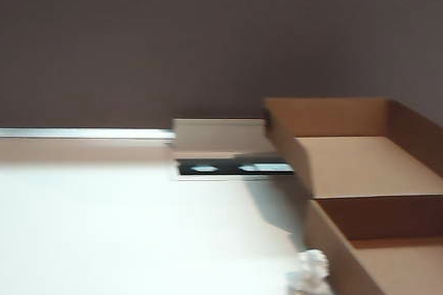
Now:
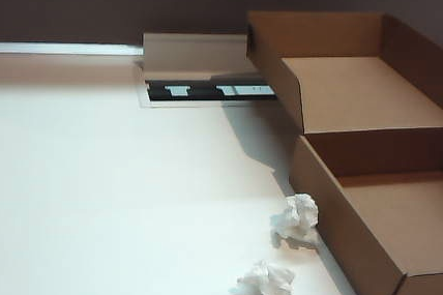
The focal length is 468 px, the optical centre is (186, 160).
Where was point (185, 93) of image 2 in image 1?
[210, 169]
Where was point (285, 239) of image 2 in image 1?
[298, 292]
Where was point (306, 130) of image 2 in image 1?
[317, 196]
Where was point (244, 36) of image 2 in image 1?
[262, 120]
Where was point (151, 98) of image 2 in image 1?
[180, 173]
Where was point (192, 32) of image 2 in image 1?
[216, 117]
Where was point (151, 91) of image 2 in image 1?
[181, 168]
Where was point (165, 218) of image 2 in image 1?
[189, 272]
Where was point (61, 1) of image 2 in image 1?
[105, 93]
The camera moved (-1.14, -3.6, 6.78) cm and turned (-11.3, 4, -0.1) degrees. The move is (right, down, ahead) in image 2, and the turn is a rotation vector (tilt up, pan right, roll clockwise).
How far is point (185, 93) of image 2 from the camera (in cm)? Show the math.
In image 1: (210, 169)
Lens distortion: small
Corrected for the turn = (210, 169) rotated by (11.3, -4, 0.1) degrees = (177, 76)
Shift in y = 76 - 93 = -17 px
Pixels from centre = 76 - 160 = -84 px
Depth = (focal length * move down - pixels from centre * move ahead) / shift = (468 * (-3.6) - (-84) * 6.78) / (-17) = (-1684.8 - (-569.52)) / (-17) = -1115.28 / (-17) = 65.6 cm
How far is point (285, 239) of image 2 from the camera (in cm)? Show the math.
In image 1: (298, 292)
Lens distortion: small
Corrected for the turn = (298, 292) rotated by (11.3, -4, 0.1) degrees = (261, 195)
Shift in y = 195 - 239 = -44 px
Pixels from centre = 195 - 160 = 35 px
Depth = (focal length * move down - pixels from centre * move ahead) / shift = (468 * (-3.6) - 35 * 6.78) / (-44) = (-1684.8 - 237.3) / (-44) = -1922.1 / (-44) = 43.7 cm
